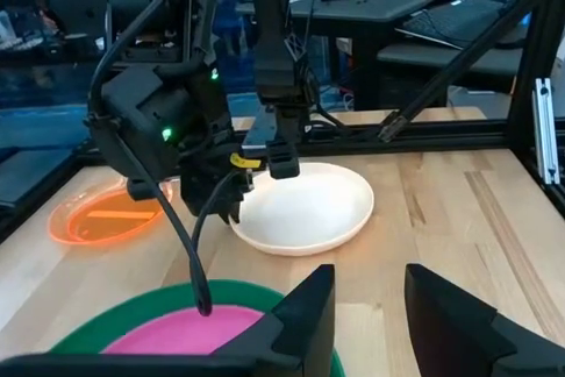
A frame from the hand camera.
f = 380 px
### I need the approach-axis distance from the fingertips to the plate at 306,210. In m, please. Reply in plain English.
Around 0.38m to go.

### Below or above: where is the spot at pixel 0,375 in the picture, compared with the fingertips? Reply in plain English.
The spot at pixel 0,375 appears below the fingertips in the picture.

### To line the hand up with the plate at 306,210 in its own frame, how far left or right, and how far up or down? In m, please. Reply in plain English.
You'd move 0.05m to the left and 0.11m down.

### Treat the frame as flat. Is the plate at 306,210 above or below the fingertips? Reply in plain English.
The plate at 306,210 appears above the fingertips in the frame.

